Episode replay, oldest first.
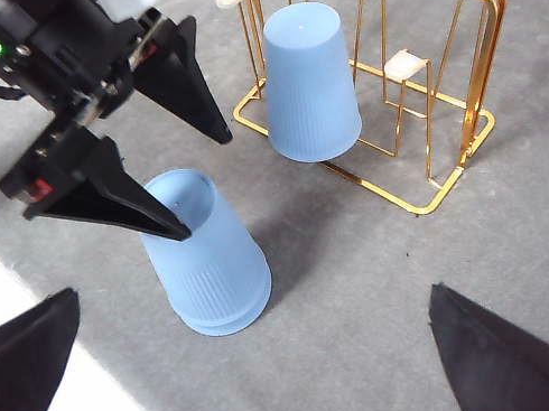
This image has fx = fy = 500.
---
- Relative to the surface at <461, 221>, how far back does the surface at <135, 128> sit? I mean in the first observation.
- 12.5 cm.
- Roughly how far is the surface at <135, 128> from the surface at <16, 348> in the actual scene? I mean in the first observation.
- 47.8 cm.
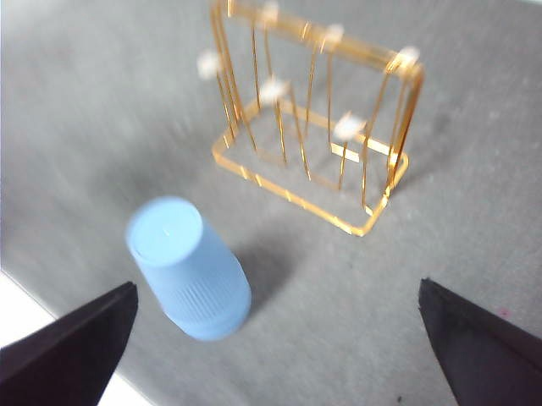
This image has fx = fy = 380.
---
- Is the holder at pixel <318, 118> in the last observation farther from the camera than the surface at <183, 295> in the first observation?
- Yes.
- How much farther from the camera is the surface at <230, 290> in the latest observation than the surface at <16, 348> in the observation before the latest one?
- 26.0 cm.
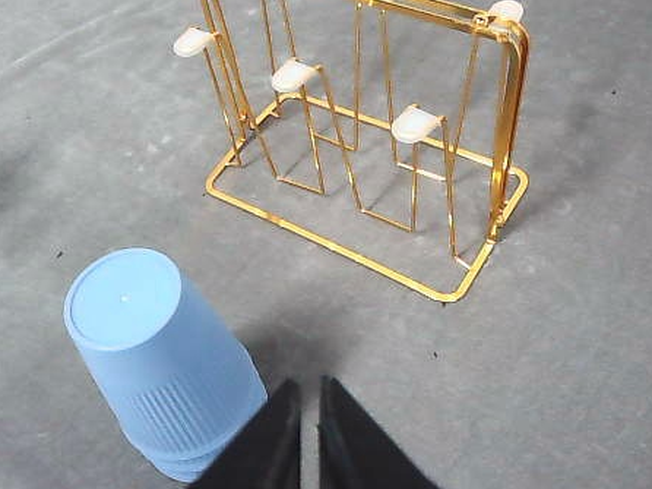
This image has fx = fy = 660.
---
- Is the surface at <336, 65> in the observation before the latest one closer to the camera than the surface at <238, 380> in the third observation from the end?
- No.
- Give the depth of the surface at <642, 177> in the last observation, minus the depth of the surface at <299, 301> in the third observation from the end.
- 7.9 cm.
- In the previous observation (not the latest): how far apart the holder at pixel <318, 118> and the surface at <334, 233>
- 18.2 cm.
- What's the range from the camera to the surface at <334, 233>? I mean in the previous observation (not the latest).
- 43.4 cm.
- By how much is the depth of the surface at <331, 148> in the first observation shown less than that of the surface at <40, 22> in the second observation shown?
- 32.3 cm.
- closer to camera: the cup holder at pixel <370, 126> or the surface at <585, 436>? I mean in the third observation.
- The surface at <585, 436>.
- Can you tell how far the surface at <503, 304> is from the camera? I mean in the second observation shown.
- 37.3 cm.
